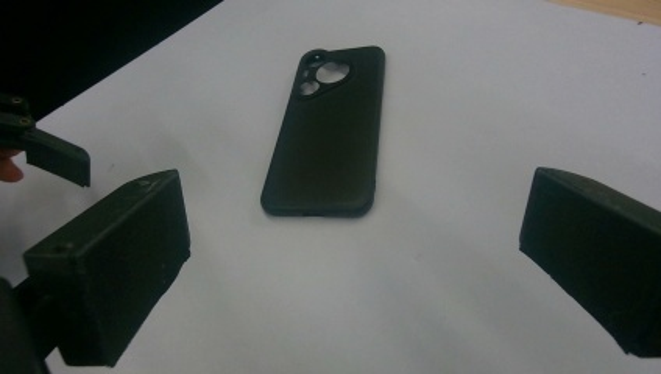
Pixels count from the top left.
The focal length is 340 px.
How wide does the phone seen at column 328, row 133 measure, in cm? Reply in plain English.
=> From the image, the width of the phone seen at column 328, row 133 is estimated at 7.6 cm.
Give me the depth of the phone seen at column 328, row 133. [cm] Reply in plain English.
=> The range from the camera to the phone seen at column 328, row 133 is 25.0 cm.
